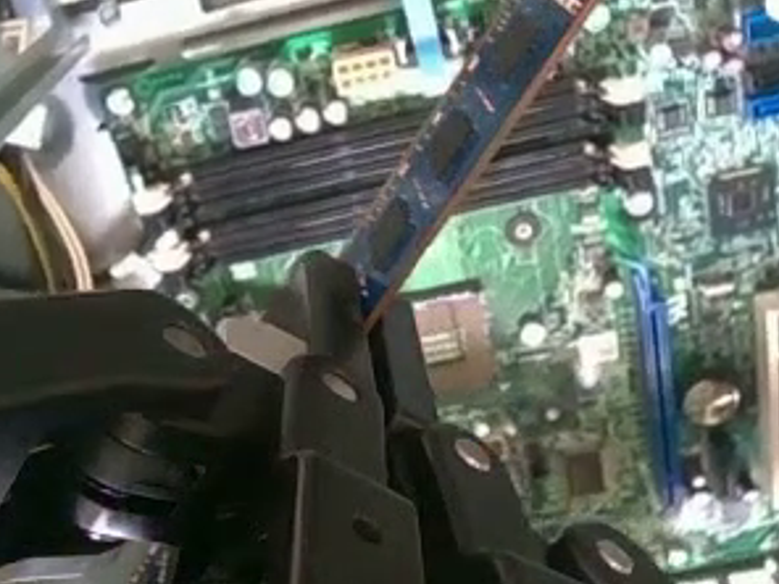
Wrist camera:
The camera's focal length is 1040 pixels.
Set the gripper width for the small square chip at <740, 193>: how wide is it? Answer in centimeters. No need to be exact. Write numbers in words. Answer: two centimetres
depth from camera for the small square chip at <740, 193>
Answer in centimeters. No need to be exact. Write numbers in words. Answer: thirty-four centimetres
